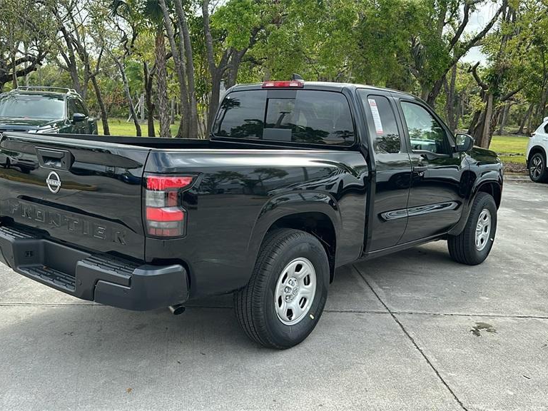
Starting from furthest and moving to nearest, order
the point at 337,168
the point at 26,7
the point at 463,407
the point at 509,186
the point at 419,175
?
the point at 26,7, the point at 509,186, the point at 419,175, the point at 337,168, the point at 463,407

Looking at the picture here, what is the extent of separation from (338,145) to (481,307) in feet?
6.31

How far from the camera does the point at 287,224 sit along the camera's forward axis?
402 cm

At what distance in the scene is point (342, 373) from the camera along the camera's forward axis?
362cm

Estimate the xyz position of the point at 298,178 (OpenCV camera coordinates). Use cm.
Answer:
(16, -18, 381)

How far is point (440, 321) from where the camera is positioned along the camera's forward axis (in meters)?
4.61

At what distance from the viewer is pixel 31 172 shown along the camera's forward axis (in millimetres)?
3688

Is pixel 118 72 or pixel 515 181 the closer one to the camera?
pixel 515 181

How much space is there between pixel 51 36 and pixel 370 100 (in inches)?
771

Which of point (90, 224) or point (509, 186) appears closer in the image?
point (90, 224)

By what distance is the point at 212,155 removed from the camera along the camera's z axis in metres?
3.32

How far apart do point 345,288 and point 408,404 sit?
2.07 m

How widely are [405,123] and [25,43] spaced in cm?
2192

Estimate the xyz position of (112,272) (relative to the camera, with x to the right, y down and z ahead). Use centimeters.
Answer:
(-90, 37, 310)

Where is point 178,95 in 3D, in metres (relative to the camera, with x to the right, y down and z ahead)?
(-7.81, -8.97, 45.64)

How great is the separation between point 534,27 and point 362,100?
54.8 feet

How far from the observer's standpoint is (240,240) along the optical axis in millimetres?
3436

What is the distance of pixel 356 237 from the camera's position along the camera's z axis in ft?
14.7

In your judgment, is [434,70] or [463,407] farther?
[434,70]

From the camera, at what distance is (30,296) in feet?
15.6

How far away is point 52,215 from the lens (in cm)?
360

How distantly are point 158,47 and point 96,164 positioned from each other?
21770 millimetres

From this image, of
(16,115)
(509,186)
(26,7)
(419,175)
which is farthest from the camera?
(26,7)
